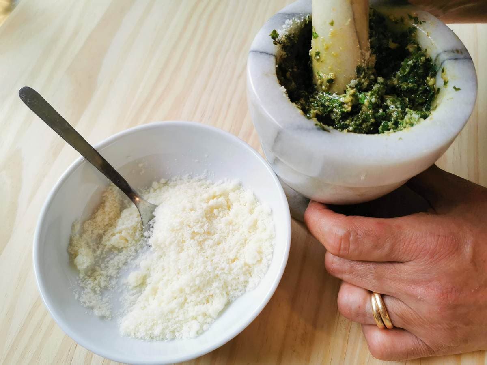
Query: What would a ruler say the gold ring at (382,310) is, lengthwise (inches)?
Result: 0.8
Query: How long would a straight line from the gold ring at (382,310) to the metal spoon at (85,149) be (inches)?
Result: 6.9
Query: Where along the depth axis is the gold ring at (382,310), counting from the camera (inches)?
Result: 13.4
